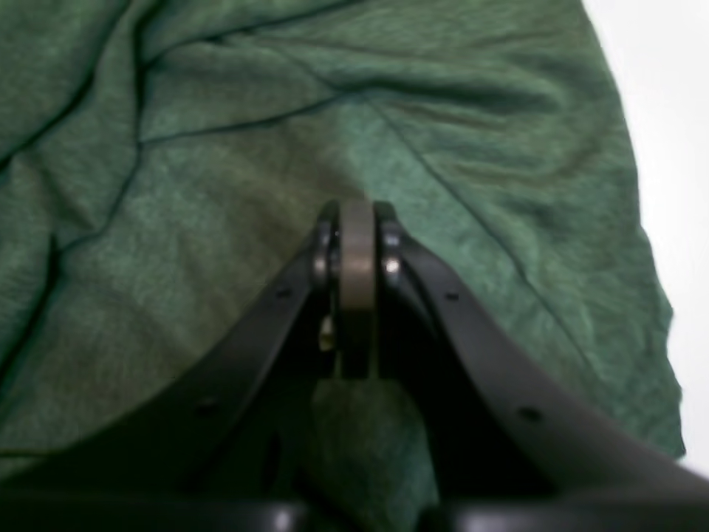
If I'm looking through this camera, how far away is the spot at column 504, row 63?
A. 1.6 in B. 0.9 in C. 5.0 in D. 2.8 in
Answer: C
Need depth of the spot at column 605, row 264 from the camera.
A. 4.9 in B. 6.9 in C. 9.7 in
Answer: A
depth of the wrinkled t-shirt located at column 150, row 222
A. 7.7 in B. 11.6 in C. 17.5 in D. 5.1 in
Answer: D
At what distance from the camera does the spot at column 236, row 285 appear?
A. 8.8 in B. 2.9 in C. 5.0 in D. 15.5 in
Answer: C
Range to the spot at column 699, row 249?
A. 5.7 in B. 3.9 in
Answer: A
